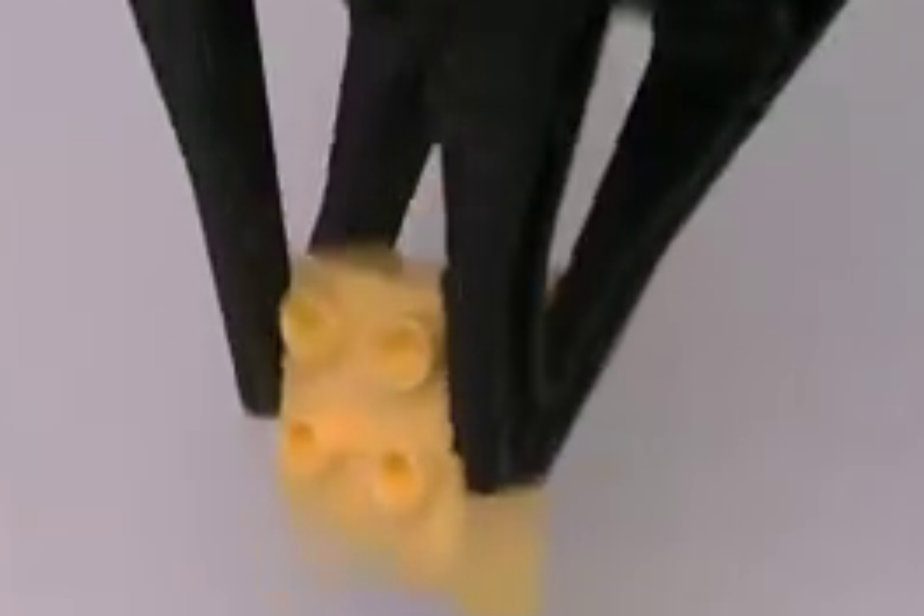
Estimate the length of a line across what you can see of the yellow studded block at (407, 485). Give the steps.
True size ≈ 4.9 cm
Edges: (305, 264), (465, 610)
Size in pixels = √((465 − 305)² + (610 − 264)²) = 381 px
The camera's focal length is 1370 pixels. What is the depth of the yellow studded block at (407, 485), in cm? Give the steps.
Distance from the camera = focal length × true size ÷ size in pixels = 1370 × 4.9 ÷ 381 = 17.6 cm
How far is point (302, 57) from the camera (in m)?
0.413
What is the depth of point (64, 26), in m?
0.451
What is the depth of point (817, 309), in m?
0.333
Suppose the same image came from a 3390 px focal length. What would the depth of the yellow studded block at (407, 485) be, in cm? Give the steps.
Distance from the camera = focal length × true size ÷ size in pixels = 3390 × 4.9 ÷ 381 = 43.6 cm
